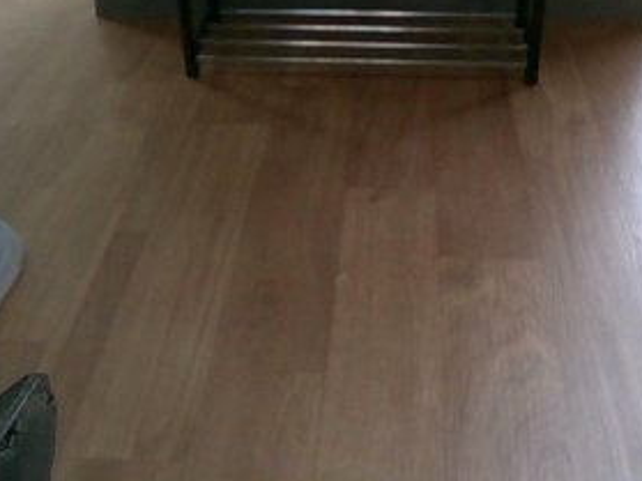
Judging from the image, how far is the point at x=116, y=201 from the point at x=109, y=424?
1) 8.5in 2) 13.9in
2
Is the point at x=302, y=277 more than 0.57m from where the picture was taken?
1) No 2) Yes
2
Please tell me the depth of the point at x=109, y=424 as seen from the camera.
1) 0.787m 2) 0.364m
1
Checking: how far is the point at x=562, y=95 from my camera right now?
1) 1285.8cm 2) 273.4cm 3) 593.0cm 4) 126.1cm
4
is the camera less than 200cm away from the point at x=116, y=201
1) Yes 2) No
1
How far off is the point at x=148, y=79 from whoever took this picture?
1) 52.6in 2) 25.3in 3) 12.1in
1
